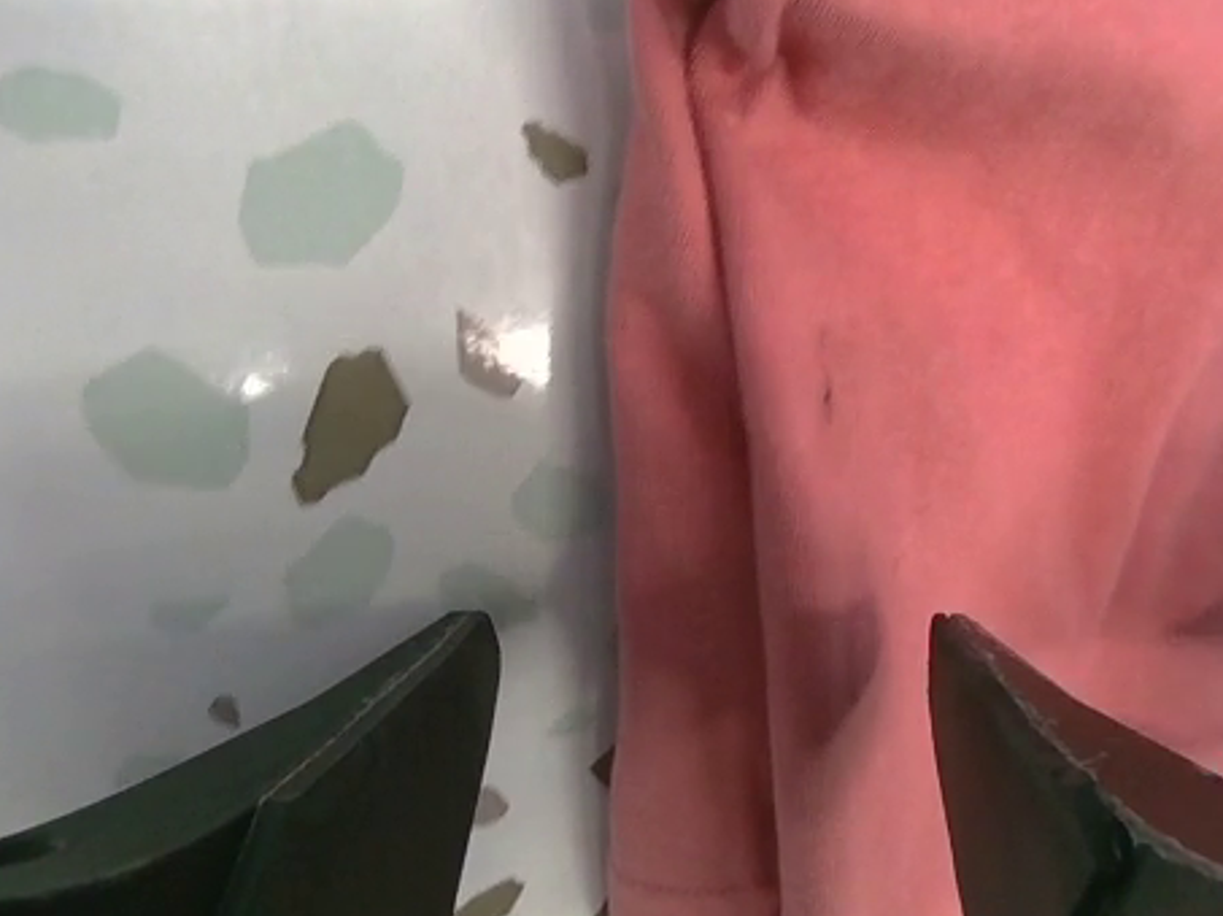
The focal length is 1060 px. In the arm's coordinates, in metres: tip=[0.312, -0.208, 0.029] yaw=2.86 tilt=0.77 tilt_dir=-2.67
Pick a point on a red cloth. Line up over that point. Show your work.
Red cloth: pixel (1086, 163)
Going straight down, the gripper lands at: (691, 619)
Offset right in the image ≈ 0.070 m
Offset up in the image ≈ 0.062 m
Image right, in the arm's axes = (cos(yaw), sin(yaw)) = (cos(2.86), sin(2.86)) = (-0.961, 0.278)
Image up, in the arm's axes = (-sin(yaw), cos(yaw)) = (-0.278, -0.961)
Move = offset right × image right + offset up × image up = 0.070 × (-0.961, 0.278) + 0.062 × (-0.278, -0.961) = (-0.085, -0.040) m
Goal = tip + move = (0.312, -0.208) + (-0.085, -0.040) = (0.227, -0.248) m
Length of the move = √((-0.085)² + (-0.040)²) = 0.094 m
Already lined up (within 0.02 m)? 0.094 ≥ 0.02, so no
